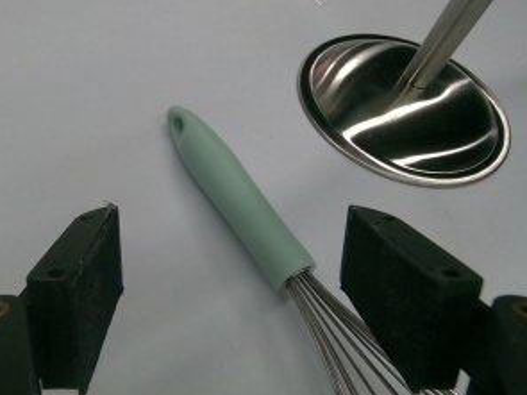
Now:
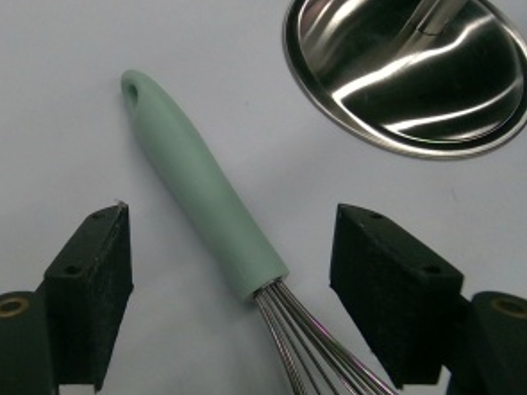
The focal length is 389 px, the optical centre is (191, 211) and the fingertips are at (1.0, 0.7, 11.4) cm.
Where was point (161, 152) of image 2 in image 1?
[203, 168]
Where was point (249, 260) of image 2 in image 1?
[280, 252]
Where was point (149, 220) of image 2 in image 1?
[186, 225]
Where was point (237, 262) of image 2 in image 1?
[269, 254]
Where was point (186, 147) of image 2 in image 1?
[225, 164]
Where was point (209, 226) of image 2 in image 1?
[245, 225]
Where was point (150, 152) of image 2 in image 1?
[193, 170]
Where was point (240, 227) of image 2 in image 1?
[272, 226]
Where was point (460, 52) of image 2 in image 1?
[445, 104]
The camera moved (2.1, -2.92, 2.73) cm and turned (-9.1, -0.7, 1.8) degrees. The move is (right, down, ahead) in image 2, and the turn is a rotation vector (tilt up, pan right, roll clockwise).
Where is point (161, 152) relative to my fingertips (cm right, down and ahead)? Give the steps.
In image 1: (203, 168)
Lens distortion: small
Without the rotation = (203, 168) rotated by (9.1, 0.7, -1.8) degrees = (206, 103)
Disparity in y = 103 − 152 = -49 px
Pixels from centre = 103 − 211 = -108 px
Depth = (focal length × move down − pixels from centre × move ahead) ÷ disparity = (389 × (-2.92) − (-108) × 2.73) ÷ (-49) = (-1135.88 − (-294.84)) ÷ (-49) = -841.04 ÷ (-49) = 17.2 cm
Right of the camera = (x − centre x) × depth ÷ focal length = (161 − 191) × 17.2 ÷ 389 = -1.3 cm
Down from the camera = (y − centre y) × depth ÷ focal length = (152 − 211) × 17.2 ÷ 389 = -2.6 cm
From the fingertips = (right, down, depth) − fingertips = (-1.3, -2.6, 17.2) − (1.0, 0.7, 11.4) = (-2.3, -3.3, 5.8) cm
Between the fingers? no
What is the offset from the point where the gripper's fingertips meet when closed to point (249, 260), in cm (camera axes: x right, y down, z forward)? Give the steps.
In image 1: (280, 252)
Lens distortion: small
Without the rotation = (280, 252) rotated by (9.1, 0.7, -1.8) degrees = (285, 187)
Disparity in y = 187 − 260 = -73 px
Pixels from centre = 187 − 211 = -24 px
Depth = (focal length × move down − pixels from centre × move ahead) ÷ disparity = (389 × (-2.92) − (-24) × 2.73) ÷ (-73) = (-1135.88 − (-65.52)) ÷ (-73) = -1070.36 ÷ (-73) = 14.7 cm
Right of the camera = (x − centre x) × depth ÷ focal length = (249 − 191) × 14.7 ÷ 389 = 2.2 cm
Down from the camera = (y − centre y) × depth ÷ focal length = (260 − 211) × 14.7 ÷ 389 = 1.9 cm
From the fingertips = (right, down, depth) − fingertips = (2.2, 1.9, 14.7) − (1.0, 0.7, 11.4) = (1.2, 1.2, 3.3) cm
Between the fingers? no
